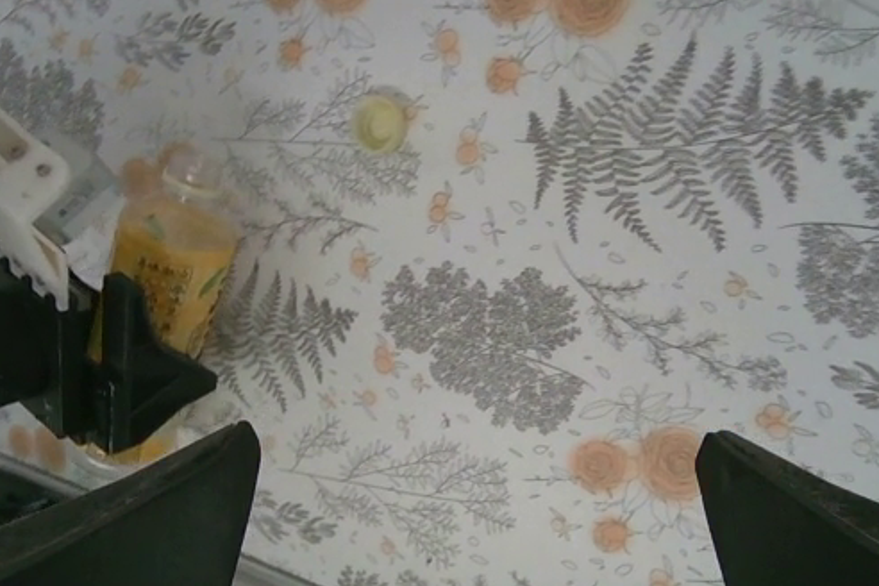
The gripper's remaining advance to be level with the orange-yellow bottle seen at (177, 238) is 8 in.
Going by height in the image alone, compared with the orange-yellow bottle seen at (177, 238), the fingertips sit lower.
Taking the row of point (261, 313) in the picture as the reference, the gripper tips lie below it.
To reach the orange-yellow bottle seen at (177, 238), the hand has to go left.
